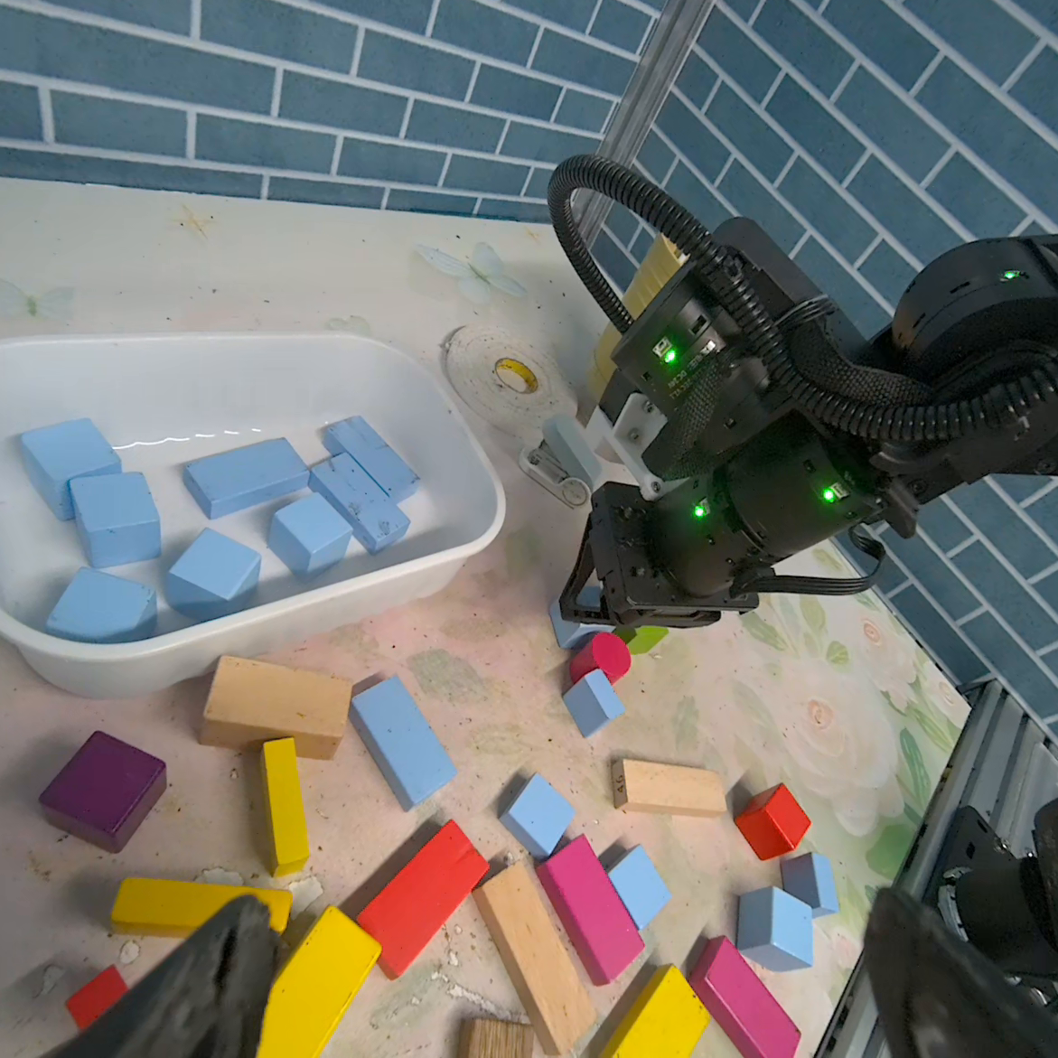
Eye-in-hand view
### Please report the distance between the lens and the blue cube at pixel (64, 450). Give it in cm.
About 28.9 centimeters.

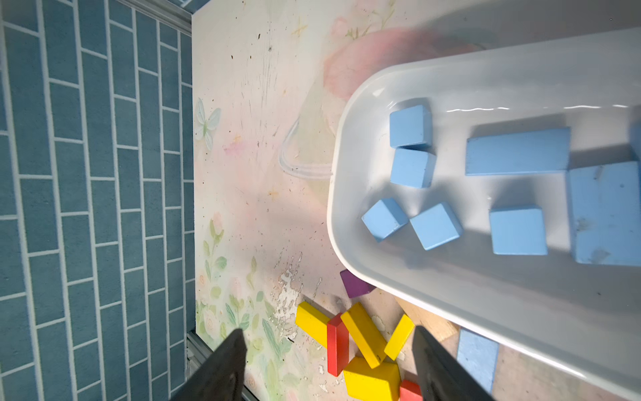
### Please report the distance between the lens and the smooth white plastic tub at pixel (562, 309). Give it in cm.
About 17.2 centimeters.

